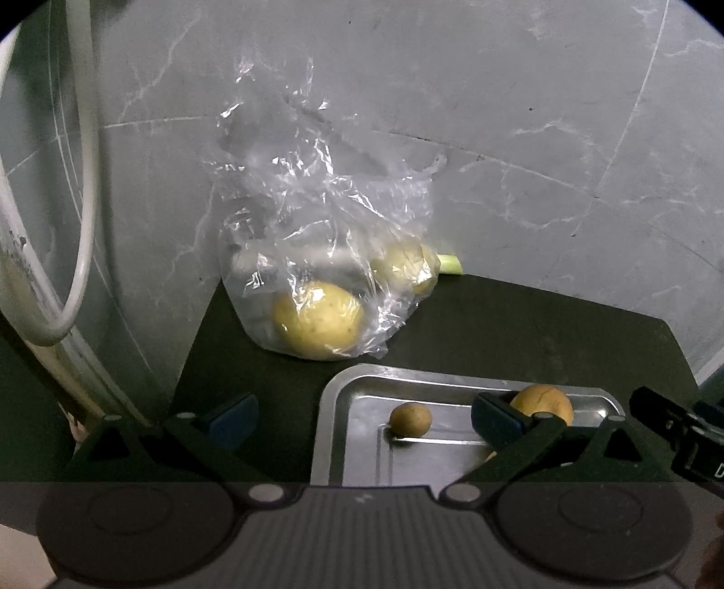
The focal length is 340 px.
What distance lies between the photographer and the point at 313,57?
0.221 metres

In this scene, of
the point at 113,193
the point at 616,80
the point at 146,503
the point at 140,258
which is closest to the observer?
the point at 146,503

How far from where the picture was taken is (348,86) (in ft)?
0.790

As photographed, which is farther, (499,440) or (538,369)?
(538,369)

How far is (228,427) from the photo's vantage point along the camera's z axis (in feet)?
0.369

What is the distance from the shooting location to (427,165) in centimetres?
29.3

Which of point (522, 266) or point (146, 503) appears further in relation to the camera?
point (522, 266)

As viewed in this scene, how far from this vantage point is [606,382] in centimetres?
30.8

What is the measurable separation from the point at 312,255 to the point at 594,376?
1.054 ft

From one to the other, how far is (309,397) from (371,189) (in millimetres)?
155

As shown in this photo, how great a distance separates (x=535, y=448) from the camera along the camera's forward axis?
0.250 ft

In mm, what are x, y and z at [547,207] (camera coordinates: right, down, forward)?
(192, -107, 314)

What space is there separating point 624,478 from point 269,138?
234 mm

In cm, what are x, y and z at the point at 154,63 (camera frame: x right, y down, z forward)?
(-19.8, -22.6, 20.4)

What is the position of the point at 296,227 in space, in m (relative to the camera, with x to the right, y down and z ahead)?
(-0.049, -0.056, 0.227)

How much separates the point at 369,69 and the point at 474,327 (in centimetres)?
25.9

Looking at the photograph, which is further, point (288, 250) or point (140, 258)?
point (140, 258)

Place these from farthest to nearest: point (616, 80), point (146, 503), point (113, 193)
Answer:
point (113, 193), point (616, 80), point (146, 503)

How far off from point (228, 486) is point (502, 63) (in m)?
0.323

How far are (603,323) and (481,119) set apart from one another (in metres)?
0.313

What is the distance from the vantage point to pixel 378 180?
21.8 centimetres

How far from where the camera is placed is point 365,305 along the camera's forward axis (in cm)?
26.0

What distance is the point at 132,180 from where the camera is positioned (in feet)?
0.958
